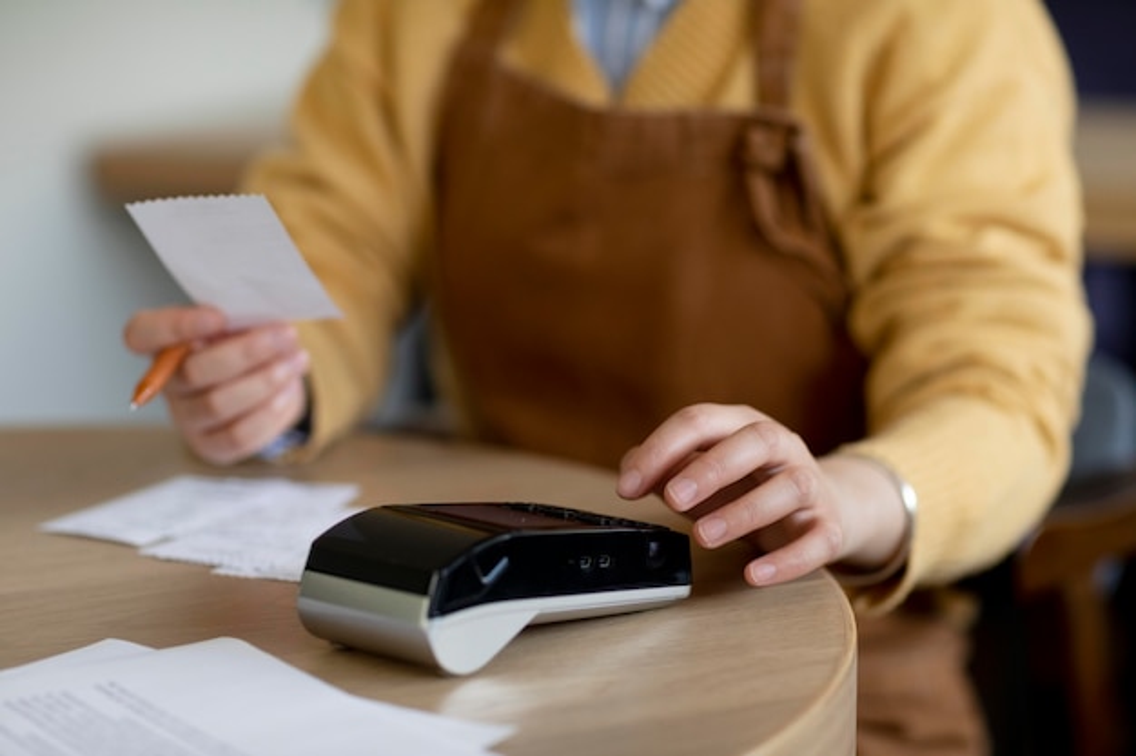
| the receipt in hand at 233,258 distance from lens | 1060 millimetres |
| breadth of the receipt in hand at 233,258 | 53 millimetres |
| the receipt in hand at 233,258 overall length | 105 millimetres |
